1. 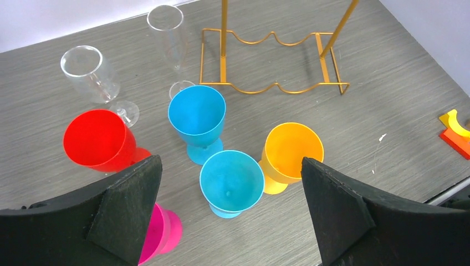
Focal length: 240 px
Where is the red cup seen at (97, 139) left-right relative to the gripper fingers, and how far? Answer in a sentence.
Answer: To be in line with the red cup seen at (97, 139), the fingertips should slide 21.5 centimetres to the left.
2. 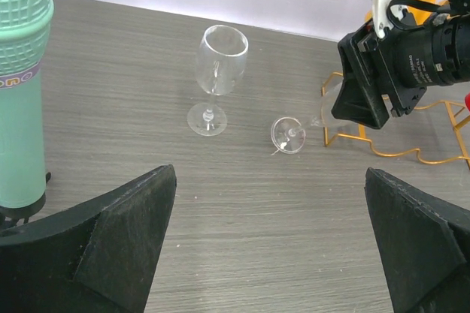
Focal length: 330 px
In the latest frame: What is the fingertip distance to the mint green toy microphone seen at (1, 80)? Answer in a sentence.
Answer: Measured from the fingertips, the mint green toy microphone seen at (1, 80) is 11.9 centimetres away.
